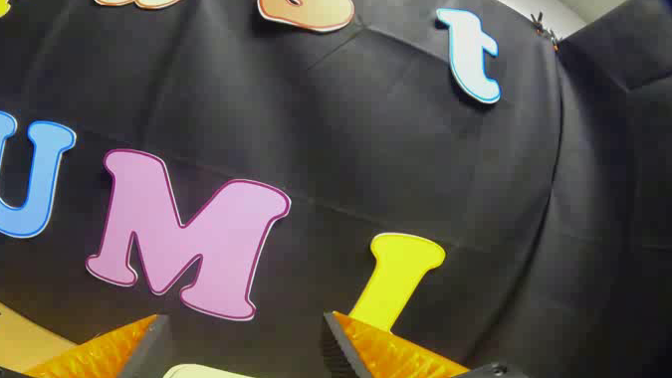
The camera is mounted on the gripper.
depth from camera for the spot at pixel [301, 267]
A: 55.0 cm
B: 38.6 cm
Answer: A
Estimate how far from the lens the spot at pixel [2, 212] is.
A: 22.4 cm
B: 40.7 cm
Answer: B
Could you estimate how far the spot at pixel [226, 274] is from the camera?
A: 76.4 cm
B: 52.3 cm
Answer: B
What distance is the spot at pixel [70, 48] from the camera at?
A: 26.8 cm
B: 43.6 cm
Answer: B
Estimate, in the real 3D scene, the distance from the spot at pixel [380, 154] to the spot at pixel [404, 30].
A: 137.7 cm
B: 14.4 cm
C: 30.6 cm
D: 64.9 cm
Answer: C
Find the distance between the spot at pixel [380, 154] and the camera.
A: 21.0 cm
B: 56.9 cm
C: 12.8 cm
D: 34.6 cm
Answer: B
What depth would a depth sensor at the camera report for the spot at pixel [404, 30]?
A: 34.1 cm
B: 58.5 cm
C: 19.9 cm
D: 100.3 cm
Answer: B
130 cm — is the spot at pixel [245, 115] closer than that to the camera?
A: No
B: Yes
Answer: B
